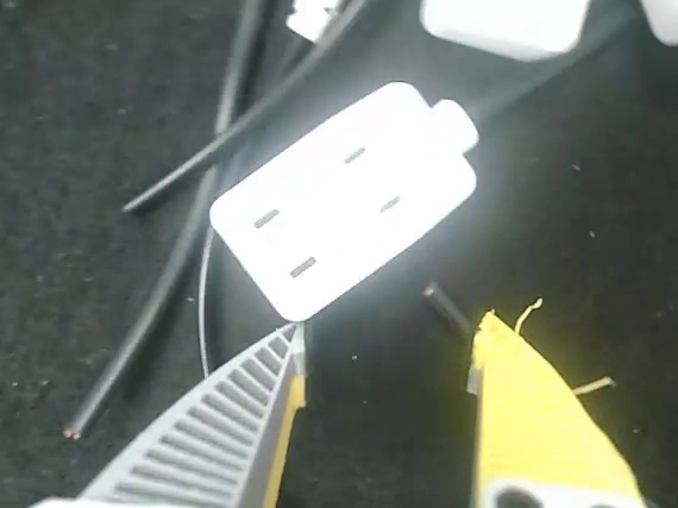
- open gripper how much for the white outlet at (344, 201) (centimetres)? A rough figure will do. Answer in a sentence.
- A grasp on the white outlet at (344, 201) requires a jaw opening of about 3 cm.
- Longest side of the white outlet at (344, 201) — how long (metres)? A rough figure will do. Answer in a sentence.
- At its longest, the white outlet at (344, 201) measures roughly 0.06 m.
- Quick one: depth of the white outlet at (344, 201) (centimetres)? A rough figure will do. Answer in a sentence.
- Along the camera's viewing axis, the white outlet at (344, 201) is 11 cm out.
